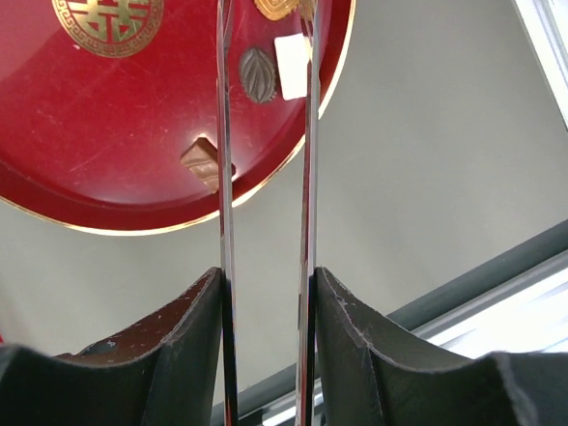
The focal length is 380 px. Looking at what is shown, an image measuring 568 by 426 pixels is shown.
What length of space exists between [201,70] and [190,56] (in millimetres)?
11

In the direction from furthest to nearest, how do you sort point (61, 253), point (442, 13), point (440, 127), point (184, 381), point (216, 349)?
point (61, 253), point (440, 127), point (442, 13), point (216, 349), point (184, 381)

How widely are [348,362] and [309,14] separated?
21.9 centimetres

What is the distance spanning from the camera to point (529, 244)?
300mm

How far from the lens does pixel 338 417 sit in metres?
0.088

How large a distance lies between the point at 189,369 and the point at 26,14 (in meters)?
0.266

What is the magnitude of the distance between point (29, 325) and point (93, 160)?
0.165 meters

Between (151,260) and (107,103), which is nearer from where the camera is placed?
(107,103)

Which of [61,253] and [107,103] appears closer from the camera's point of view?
[107,103]

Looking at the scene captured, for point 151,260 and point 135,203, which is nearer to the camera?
point 135,203

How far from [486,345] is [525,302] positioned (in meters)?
0.049

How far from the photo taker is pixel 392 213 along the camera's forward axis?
285mm

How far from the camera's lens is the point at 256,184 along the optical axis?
0.251m

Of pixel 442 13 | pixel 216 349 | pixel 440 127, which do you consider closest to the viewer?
pixel 216 349

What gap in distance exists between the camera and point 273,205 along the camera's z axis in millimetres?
283

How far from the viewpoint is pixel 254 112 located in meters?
0.257

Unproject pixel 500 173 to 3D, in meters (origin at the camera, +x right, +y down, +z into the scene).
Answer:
(0.157, -0.029, 0.275)

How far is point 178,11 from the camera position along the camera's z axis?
23.9 cm

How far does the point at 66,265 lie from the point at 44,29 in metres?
0.171

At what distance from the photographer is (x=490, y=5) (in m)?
0.242

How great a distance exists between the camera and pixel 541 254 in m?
0.310

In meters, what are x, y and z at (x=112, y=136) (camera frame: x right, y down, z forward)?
(-0.120, -0.053, 0.262)

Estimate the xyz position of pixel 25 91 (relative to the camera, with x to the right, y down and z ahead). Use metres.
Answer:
(-0.175, -0.082, 0.252)
